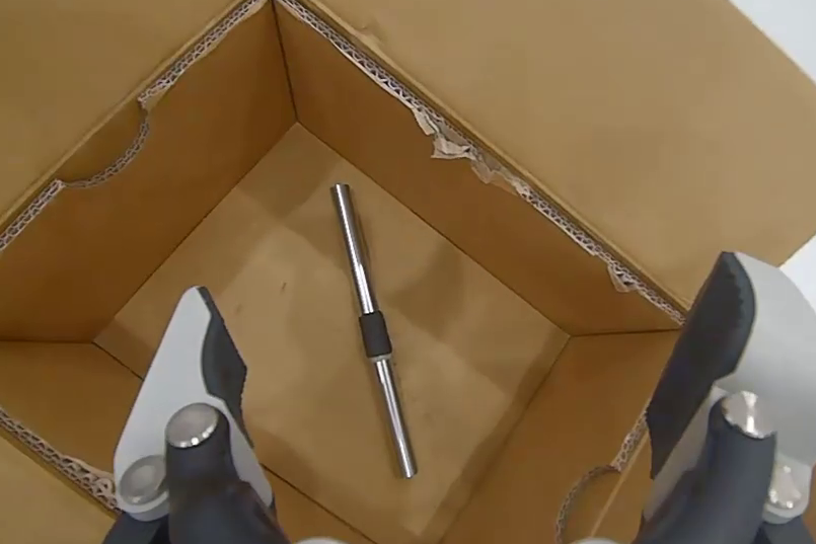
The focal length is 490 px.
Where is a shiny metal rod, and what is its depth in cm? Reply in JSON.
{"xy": [375, 334], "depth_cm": 35.6}
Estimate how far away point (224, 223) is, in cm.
35.7
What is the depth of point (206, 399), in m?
0.085
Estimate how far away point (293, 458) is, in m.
0.345
